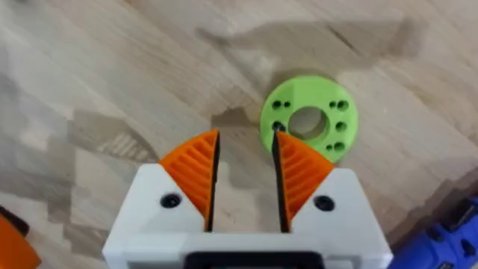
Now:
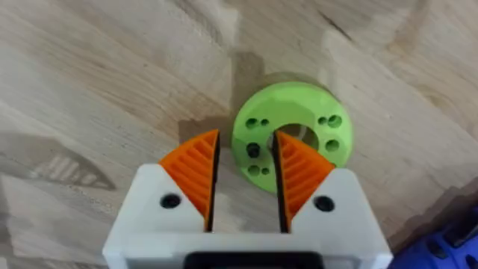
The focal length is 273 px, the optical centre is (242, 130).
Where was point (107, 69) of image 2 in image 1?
[169, 66]
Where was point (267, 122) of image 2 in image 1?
[286, 103]
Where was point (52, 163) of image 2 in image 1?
[116, 139]
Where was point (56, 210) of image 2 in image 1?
[111, 181]
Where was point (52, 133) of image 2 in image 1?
[121, 114]
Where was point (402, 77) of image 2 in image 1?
[395, 78]
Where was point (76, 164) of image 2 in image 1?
[134, 142]
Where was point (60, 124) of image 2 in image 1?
[128, 107]
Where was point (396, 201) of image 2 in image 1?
[398, 189]
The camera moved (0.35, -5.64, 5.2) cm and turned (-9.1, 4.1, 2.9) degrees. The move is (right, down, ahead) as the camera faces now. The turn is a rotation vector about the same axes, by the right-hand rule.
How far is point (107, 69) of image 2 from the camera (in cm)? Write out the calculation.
Match in image 1: (169, 66)
Lens distortion: small
Without the rotation = (169, 66) rotated by (9.1, -4.1, -2.9) degrees = (139, 21)
Disparity in y = 21 - 69 = -48 px
Pixels from centre = 21 - 130 = -109 px
Depth = (focal length * move down - pixels from centre * move ahead) / disparity = (273 * (-5.64) - (-109) * 5.2) / (-48) = (-1539.72 - (-566.8)) / (-48) = -972.92 / (-48) = 20.3 cm
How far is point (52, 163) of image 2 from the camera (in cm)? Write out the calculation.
Match in image 1: (116, 139)
Lens distortion: small
Without the rotation = (116, 139) rotated by (9.1, -4.1, -2.9) degrees = (90, 102)
Disparity in y = 102 - 163 = -61 px
Pixels from centre = 102 - 130 = -28 px
Depth = (focal length * move down - pixels from centre * move ahead) / disparity = (273 * (-5.64) - (-28) * 5.2) / (-61) = (-1539.72 - (-145.6)) / (-61) = -1394.12 / (-61) = 22.9 cm
